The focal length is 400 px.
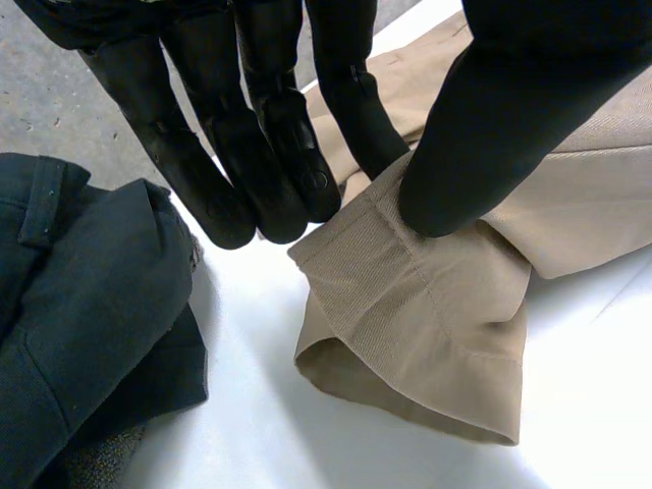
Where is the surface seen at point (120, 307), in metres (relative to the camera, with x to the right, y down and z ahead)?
(-0.104, 0.030, 0.201)

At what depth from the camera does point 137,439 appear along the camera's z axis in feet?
0.81

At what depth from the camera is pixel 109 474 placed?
0.23m

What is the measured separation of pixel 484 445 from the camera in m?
0.17

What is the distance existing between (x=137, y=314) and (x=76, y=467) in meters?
0.10

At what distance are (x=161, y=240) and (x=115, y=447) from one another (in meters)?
0.13

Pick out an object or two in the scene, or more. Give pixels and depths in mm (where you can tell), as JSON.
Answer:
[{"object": "tan hem", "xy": [429, 305]}, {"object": "dark garment", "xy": [82, 305], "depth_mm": 188}]

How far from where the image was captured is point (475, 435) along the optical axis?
17.2 centimetres

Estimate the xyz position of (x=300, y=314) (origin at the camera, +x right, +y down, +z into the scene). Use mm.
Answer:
(-18, 45, 270)

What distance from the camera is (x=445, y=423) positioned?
0.18 m

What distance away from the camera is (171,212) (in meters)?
0.26

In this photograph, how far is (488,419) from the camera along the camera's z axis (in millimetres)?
158

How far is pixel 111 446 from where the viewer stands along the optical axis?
235mm

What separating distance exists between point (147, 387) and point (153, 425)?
2.3cm

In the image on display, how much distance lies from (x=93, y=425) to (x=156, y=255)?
0.11m
